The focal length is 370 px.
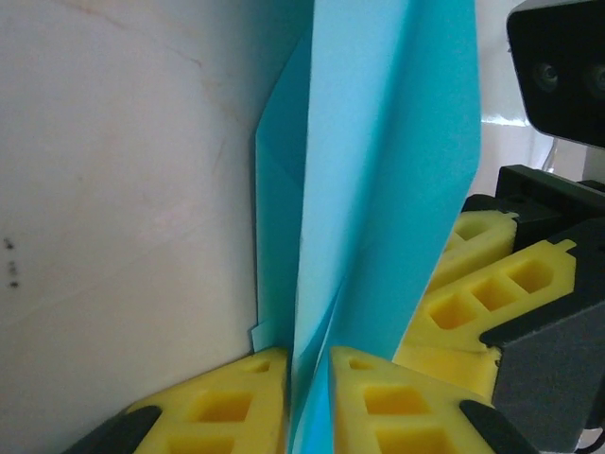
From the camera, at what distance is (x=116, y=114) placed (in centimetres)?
5.1

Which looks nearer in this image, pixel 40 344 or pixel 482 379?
pixel 40 344

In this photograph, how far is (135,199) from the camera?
0.185 feet

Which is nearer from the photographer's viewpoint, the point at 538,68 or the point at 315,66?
the point at 315,66

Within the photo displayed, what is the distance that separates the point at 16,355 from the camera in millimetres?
49

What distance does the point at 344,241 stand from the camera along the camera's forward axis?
90 millimetres

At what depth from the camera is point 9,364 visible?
1.90 inches

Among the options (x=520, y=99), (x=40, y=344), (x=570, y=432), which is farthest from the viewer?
(x=520, y=99)

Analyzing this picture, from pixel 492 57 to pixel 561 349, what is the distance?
0.16 meters

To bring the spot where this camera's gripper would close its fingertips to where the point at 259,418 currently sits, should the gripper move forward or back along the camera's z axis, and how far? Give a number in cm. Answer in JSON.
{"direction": "back", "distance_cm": 3.2}

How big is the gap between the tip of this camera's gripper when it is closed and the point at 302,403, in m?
0.01

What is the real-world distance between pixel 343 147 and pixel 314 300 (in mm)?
35

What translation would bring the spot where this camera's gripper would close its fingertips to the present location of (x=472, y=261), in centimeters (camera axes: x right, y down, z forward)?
(5.2, -2.4, 2.4)

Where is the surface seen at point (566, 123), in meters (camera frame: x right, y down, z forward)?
(0.087, -0.034, 0.122)

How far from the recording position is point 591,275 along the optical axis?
0.09 m

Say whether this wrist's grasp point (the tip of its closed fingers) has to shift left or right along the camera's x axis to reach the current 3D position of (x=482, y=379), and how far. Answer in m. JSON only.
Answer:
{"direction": "right", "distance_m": 0.042}

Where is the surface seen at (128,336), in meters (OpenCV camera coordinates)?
(-0.029, 0.018, 0.061)

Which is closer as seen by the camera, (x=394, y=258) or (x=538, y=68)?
(x=394, y=258)

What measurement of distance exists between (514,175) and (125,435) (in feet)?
0.49

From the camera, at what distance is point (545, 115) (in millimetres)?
128

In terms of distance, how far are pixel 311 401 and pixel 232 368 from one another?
30 millimetres

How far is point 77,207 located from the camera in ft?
0.16

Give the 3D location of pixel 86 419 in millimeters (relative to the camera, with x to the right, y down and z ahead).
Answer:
(-35, 31, 59)

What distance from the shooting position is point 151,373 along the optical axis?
6.7 cm

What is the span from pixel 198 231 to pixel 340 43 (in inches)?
1.73

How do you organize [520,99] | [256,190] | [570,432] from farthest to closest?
1. [520,99]
2. [570,432]
3. [256,190]
